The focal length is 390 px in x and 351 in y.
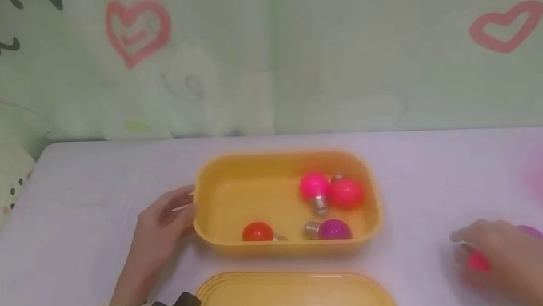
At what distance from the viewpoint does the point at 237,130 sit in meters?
0.69

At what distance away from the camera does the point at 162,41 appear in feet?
1.84

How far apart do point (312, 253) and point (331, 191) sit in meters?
0.11

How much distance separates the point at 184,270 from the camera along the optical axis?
51.7 centimetres

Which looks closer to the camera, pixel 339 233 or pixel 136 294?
pixel 136 294

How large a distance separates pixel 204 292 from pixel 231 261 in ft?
0.19

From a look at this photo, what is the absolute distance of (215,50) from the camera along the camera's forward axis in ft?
1.85

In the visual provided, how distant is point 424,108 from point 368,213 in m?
0.23

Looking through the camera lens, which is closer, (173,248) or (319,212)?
(173,248)

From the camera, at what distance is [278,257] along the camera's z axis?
1.713 feet

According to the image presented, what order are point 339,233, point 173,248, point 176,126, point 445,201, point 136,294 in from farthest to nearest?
point 176,126
point 445,201
point 339,233
point 173,248
point 136,294

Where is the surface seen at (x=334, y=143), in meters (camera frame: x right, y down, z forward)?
(0.104, -0.019, 0.675)

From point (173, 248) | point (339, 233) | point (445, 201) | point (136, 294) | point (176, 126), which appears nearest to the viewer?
point (136, 294)

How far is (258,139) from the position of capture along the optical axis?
0.69 m

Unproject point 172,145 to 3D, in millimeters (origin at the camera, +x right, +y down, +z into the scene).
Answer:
(-181, -16, 699)

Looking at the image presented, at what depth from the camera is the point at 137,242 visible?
0.46m

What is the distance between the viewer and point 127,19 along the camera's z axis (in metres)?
0.53

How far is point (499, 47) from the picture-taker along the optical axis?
573 millimetres

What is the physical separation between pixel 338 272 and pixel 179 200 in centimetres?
23.0

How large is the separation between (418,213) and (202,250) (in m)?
0.31

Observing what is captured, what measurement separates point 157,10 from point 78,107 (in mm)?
250

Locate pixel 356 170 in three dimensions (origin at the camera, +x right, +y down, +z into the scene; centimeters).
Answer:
(12.8, 2.9, 61.3)
